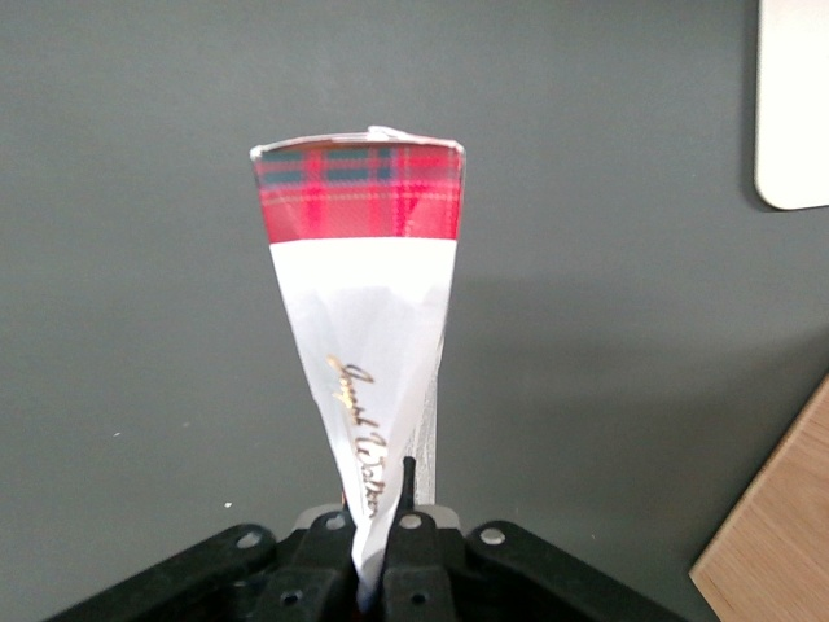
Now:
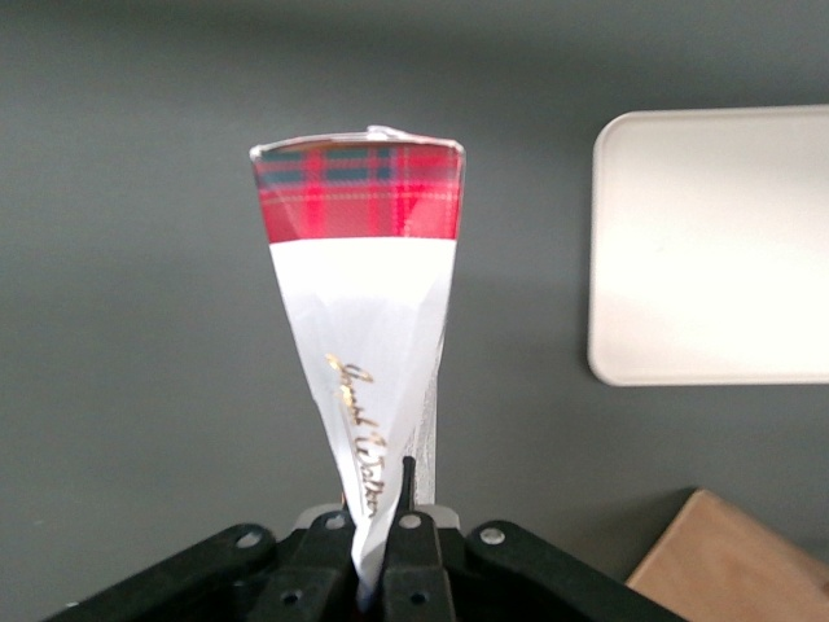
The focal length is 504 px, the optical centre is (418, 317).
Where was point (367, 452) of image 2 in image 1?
moved
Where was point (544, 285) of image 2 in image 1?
[706, 110]
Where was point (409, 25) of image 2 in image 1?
out of view
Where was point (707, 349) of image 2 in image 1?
out of view
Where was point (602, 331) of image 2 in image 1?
[769, 153]
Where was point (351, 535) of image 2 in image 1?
on the gripper
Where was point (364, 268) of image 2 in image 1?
moved
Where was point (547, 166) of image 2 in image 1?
out of view
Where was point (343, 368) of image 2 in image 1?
moved
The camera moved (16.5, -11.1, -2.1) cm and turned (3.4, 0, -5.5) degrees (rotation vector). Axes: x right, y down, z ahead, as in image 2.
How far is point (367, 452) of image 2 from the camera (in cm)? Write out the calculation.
Match in image 1: it moved, so can't triangulate
Depth ~ 11.5 cm
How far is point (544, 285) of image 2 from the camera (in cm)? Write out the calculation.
Match in image 1: (706, 110)
Lens distortion: small
With the camera's turn undone = (706, 110) rotated by (-3.4, 0, 5.5) degrees = (717, 172)
Parallax in x = 717 - 544 = 173 px
Pixels from centre = 717 - 418 = 299 px
Depth = (focal length * move right - pixels from centre * move ahead) / parallax = (504 * 16.5 - 299 * (-2.1)) / 173 = (8316 - (-627.9)) / 173 = 8943.9 / 173 = 51.7 cm
